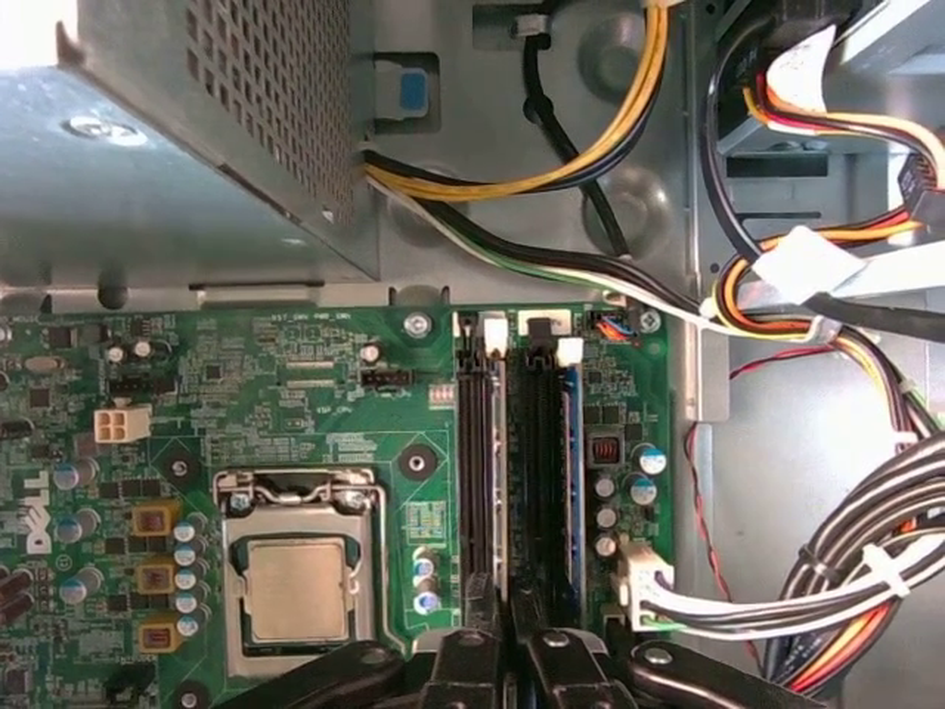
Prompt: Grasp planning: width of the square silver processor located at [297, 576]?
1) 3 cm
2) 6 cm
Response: 1)

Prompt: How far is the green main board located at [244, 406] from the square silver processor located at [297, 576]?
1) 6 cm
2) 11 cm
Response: 1)

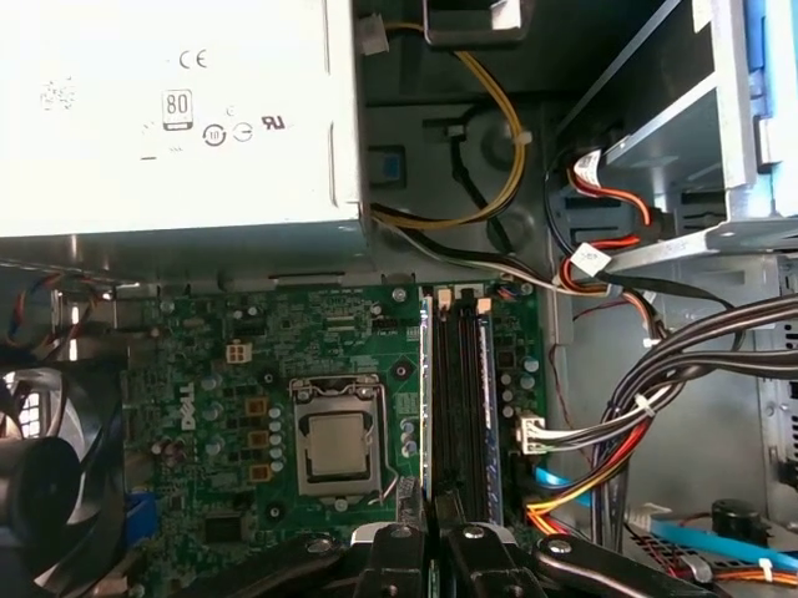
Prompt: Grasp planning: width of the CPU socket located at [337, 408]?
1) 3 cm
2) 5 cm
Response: 2)

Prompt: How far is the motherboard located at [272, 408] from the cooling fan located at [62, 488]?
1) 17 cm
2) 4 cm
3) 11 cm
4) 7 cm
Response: 3)

